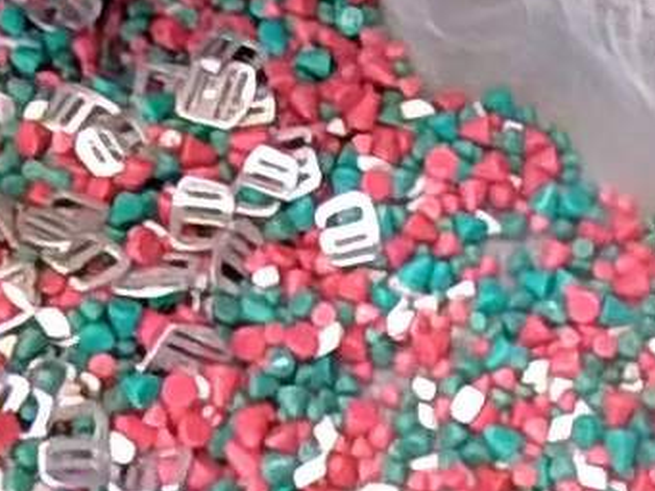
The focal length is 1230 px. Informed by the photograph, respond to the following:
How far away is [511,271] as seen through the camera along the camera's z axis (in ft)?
1.827

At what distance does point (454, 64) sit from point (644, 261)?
0.138 m

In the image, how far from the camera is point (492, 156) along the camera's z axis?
566 millimetres

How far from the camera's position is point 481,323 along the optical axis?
21.44 inches

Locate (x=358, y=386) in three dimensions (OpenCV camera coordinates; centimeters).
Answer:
(1.4, 6.1, 53.7)

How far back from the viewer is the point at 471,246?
562mm

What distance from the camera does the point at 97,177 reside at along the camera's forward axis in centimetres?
55.4

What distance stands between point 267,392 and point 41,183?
0.446 ft

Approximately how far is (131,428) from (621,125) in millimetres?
260

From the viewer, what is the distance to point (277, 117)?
569 millimetres

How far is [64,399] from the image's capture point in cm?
50.5

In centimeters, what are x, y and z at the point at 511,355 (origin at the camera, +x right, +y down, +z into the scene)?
(8.0, 4.8, 53.0)

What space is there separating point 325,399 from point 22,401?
0.122m

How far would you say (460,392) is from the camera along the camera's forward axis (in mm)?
531

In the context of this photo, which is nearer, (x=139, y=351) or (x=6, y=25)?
(x=139, y=351)

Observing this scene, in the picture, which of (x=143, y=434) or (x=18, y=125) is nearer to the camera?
(x=143, y=434)

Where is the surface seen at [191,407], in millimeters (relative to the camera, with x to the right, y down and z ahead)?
(-55, 66, 515)

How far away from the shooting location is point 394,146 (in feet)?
1.875

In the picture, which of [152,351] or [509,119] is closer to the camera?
[152,351]

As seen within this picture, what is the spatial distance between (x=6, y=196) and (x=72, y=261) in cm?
5.2

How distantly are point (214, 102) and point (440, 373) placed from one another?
0.163 meters
